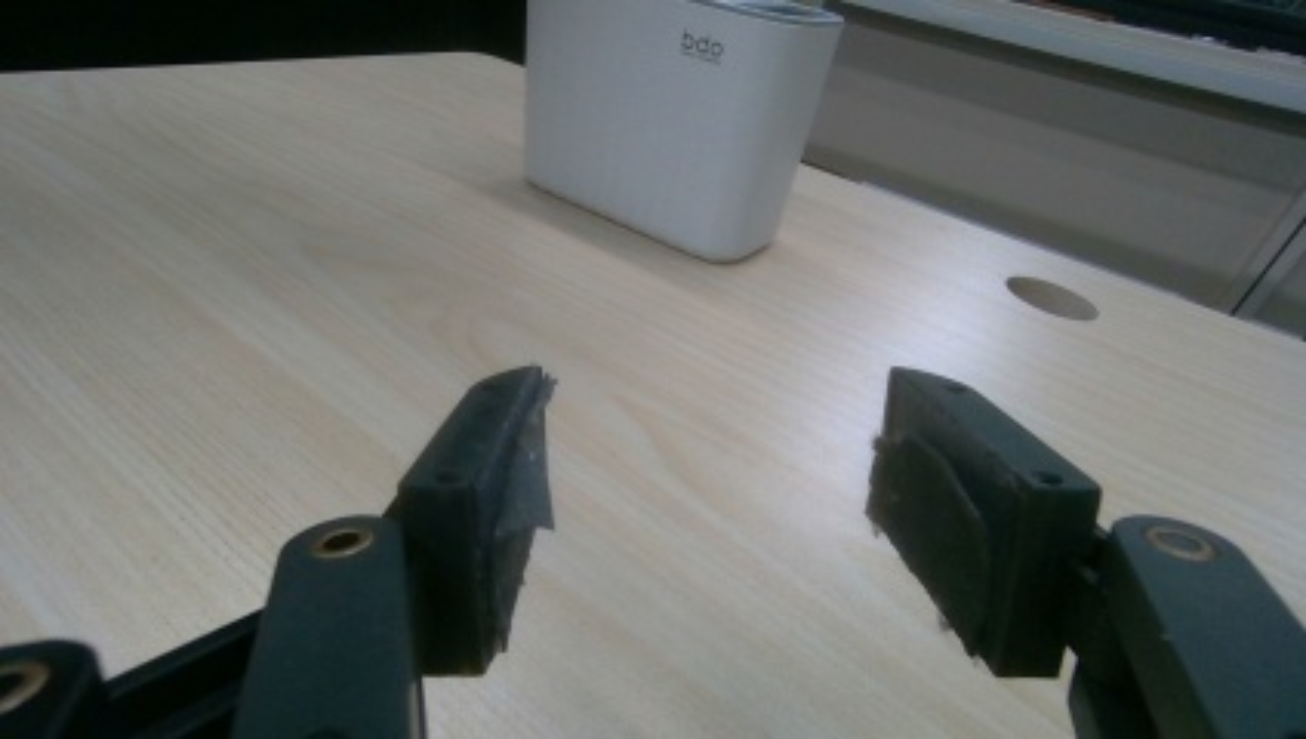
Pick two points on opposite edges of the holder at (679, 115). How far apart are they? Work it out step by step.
Actual size ≈ 14.5 cm
Opposite edges: (525, 130), (808, 130)
Size in the image = 808 - 525 = 283 px
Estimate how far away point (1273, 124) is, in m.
1.17
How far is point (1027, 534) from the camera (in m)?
0.07
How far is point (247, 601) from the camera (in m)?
0.15
